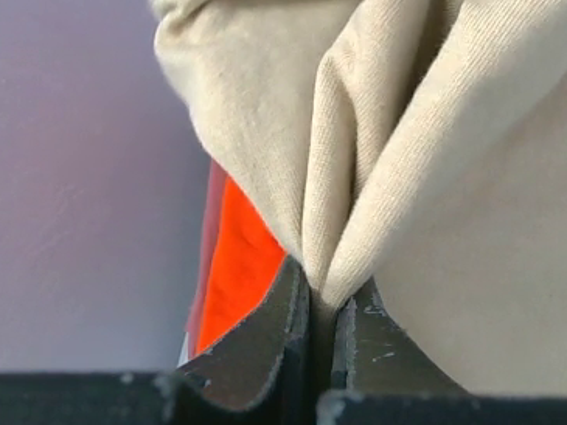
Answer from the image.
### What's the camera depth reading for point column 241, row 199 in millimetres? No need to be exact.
~430 mm.

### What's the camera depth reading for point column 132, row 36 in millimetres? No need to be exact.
~472 mm.

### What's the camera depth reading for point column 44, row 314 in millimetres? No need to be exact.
~455 mm.

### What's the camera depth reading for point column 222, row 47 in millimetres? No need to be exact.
~131 mm.

